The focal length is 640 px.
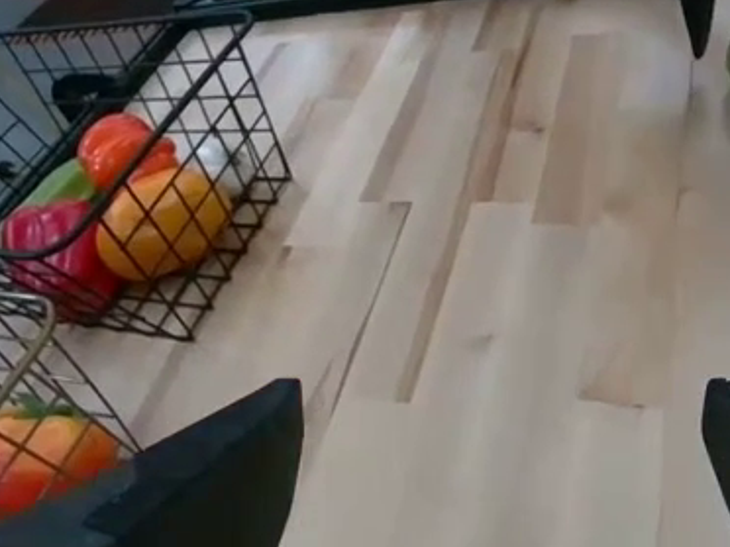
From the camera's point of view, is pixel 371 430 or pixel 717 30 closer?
pixel 371 430

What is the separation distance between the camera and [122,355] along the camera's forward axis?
0.446 metres

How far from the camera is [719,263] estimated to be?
33.2cm

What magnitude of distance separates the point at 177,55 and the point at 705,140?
0.552 metres

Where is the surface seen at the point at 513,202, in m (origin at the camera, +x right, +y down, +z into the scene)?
(0.099, -0.047, 0.415)

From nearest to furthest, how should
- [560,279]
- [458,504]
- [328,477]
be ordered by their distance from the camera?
1. [458,504]
2. [328,477]
3. [560,279]

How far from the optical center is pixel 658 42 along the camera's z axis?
47.6cm

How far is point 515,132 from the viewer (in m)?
0.461

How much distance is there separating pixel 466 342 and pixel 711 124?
0.227 meters

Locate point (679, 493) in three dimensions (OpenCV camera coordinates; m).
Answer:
(0.140, 0.098, 0.264)

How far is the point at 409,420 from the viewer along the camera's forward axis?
0.338 m

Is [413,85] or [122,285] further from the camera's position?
[413,85]

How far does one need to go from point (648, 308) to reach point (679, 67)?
0.733 ft

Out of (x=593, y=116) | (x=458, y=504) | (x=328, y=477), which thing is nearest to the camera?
(x=458, y=504)

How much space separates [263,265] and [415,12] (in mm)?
323

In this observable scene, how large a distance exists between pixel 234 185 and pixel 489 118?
0.204 meters

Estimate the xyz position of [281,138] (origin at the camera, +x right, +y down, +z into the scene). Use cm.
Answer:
(-6.8, -11.5, 55.7)

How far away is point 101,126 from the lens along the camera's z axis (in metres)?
0.498

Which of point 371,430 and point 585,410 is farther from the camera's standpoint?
point 371,430

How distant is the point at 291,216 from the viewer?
483mm

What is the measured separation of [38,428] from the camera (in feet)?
1.095

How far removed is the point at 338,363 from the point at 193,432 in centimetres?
29.5

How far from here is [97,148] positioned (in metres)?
0.487
